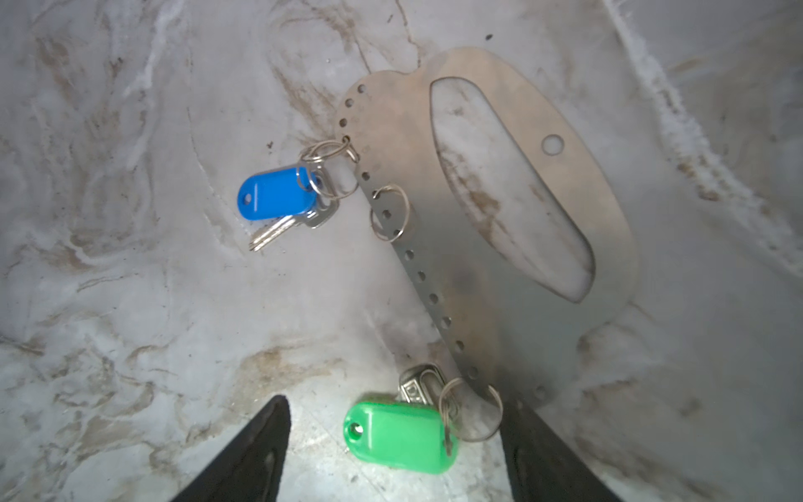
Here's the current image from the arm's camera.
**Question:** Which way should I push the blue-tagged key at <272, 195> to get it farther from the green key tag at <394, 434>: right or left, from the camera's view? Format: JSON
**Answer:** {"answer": "left"}

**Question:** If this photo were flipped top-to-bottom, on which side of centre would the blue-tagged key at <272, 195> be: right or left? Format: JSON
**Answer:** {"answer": "left"}

